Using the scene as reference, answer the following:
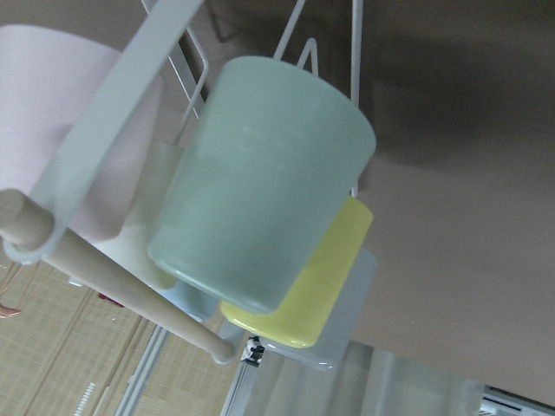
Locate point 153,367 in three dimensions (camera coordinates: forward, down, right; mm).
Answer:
(1026, 401, -318)

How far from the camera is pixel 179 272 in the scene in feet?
0.483

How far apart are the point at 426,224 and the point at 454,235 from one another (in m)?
0.028

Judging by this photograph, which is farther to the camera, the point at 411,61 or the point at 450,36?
the point at 411,61

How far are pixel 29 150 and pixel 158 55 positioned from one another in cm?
6.6

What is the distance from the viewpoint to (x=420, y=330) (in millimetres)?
664

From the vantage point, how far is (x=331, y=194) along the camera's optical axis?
15.7 centimetres

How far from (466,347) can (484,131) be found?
1.672 feet

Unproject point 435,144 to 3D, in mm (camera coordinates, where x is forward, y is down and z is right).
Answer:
(278, -46, 109)

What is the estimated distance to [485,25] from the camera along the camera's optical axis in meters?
0.195

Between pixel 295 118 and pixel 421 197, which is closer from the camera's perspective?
pixel 295 118

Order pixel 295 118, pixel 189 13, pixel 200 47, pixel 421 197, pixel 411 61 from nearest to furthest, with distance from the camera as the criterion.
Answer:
pixel 295 118 → pixel 189 13 → pixel 411 61 → pixel 200 47 → pixel 421 197

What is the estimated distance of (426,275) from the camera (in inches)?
18.47

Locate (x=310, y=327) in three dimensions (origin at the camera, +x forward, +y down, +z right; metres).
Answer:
(0.207, 0.060, 0.016)

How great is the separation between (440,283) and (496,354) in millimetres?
257

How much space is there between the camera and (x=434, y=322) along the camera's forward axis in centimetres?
60.5

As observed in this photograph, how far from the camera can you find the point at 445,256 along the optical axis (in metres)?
0.412

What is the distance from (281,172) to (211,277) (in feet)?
0.149

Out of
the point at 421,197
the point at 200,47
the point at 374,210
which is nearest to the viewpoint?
the point at 200,47

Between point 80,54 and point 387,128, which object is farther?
point 387,128

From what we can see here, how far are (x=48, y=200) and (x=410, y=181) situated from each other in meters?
0.267

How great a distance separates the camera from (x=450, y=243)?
1.268 feet

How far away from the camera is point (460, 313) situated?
0.532 m
